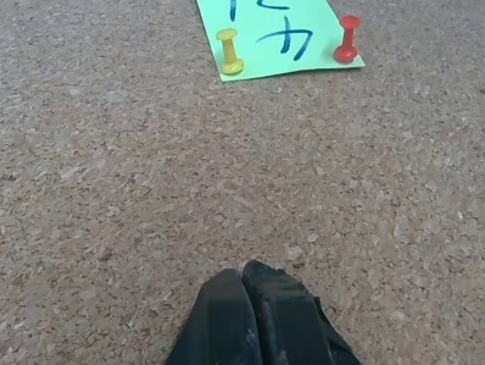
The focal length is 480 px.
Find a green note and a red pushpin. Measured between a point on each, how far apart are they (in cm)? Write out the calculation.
Green note: pixel (276, 23), depth ≈ 17.9 cm
Red pushpin: pixel (349, 39), depth ≈ 16.0 cm
Gap across the image ≈ 2.6 cm
Depth gap = 17.9 - 16.0 = 1.9 cm
Straight-line distance = √(gap across the image² + depth gap²) = √(2.6² + 1.9²) = 3.2 cm
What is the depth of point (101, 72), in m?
0.153
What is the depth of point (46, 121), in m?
0.137
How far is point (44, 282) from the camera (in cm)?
10.4
